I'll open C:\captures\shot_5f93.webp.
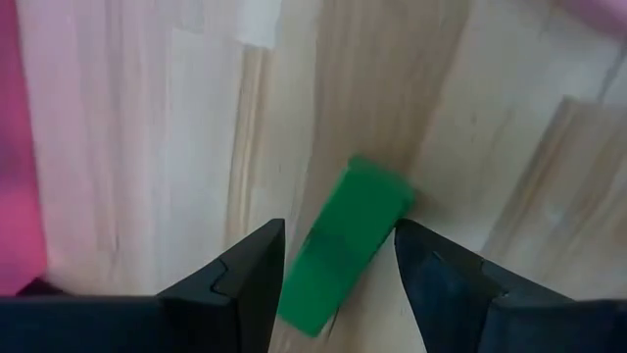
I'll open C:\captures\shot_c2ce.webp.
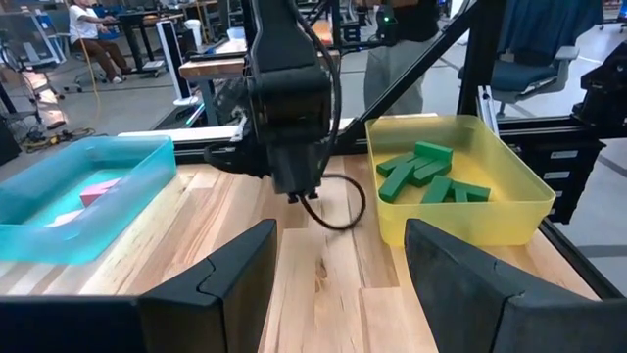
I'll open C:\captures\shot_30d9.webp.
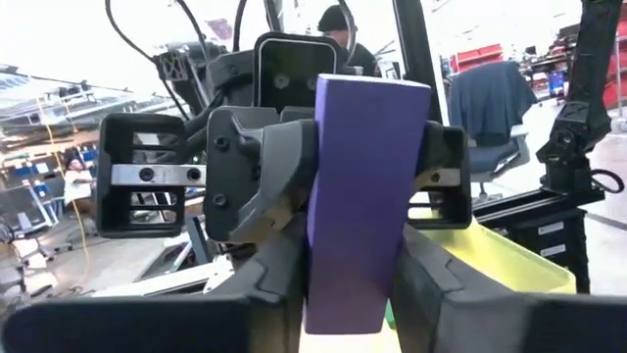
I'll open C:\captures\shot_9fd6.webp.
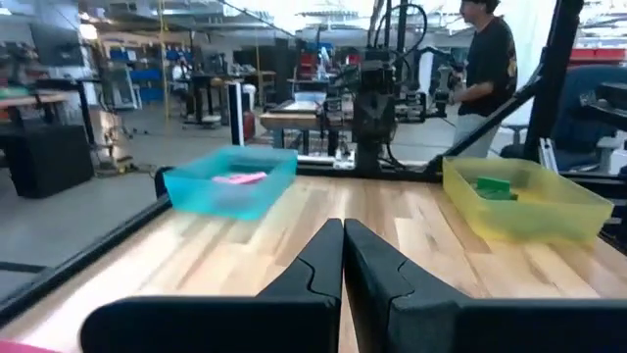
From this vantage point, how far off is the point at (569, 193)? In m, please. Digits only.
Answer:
0.562
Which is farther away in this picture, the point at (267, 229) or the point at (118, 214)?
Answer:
point at (118, 214)
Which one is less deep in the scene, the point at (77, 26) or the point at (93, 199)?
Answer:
point at (93, 199)
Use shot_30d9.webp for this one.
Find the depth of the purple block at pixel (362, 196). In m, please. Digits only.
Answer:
0.079
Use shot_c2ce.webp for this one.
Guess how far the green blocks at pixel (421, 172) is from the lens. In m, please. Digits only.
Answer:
0.491
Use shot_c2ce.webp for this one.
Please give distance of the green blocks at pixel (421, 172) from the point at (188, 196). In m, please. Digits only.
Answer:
0.371
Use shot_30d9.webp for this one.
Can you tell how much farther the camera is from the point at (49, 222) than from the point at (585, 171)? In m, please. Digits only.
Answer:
3.923
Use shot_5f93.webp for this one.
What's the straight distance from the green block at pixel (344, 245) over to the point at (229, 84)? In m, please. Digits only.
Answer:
0.073
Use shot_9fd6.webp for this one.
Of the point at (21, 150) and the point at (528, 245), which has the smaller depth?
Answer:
point at (528, 245)
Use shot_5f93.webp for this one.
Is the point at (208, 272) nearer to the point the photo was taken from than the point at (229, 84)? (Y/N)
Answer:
Y
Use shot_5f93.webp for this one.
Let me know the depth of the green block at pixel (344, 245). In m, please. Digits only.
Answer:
0.112
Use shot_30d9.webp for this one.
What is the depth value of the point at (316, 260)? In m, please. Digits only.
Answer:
0.084
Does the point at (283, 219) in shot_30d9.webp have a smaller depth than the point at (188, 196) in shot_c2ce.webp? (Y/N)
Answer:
Y
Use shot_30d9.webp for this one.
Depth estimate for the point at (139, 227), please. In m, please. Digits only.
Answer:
0.149
